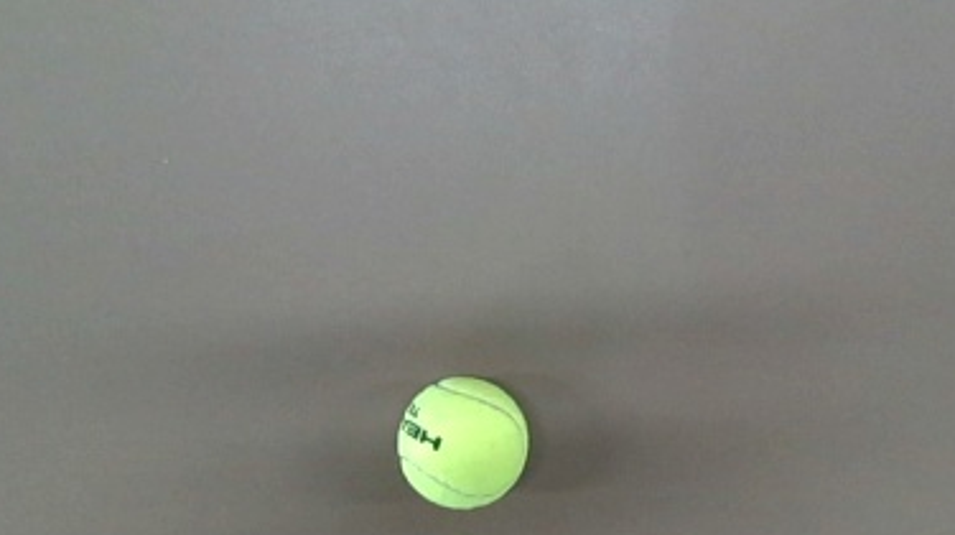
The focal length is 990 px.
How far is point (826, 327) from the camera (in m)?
0.533
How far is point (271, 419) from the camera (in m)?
0.532
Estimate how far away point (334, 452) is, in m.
0.535
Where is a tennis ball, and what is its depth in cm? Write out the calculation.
Pixel: (464, 431)
Edges: (398, 443), (528, 443)
Size in the image = 528 - 398 = 130 px
Real size ~ 6.4 cm
Depth = focal length * real size / size in the image = 990 * 6.4 / 130 = 48.7 cm
